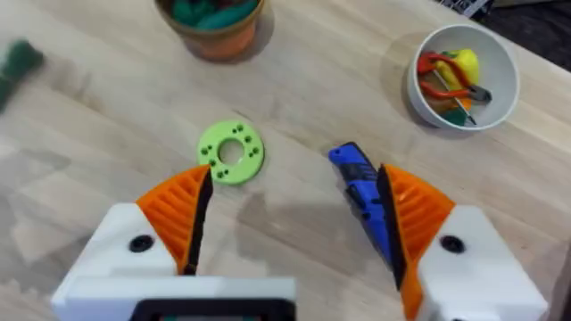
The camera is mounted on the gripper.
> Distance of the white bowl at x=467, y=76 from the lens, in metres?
0.45 m.
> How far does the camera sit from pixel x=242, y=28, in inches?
16 in.
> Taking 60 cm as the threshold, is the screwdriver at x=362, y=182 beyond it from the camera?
Nope.
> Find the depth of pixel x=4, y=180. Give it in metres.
0.43 m.
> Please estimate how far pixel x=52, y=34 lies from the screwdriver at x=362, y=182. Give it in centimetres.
48 cm.
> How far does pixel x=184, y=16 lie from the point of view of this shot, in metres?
0.41 m.
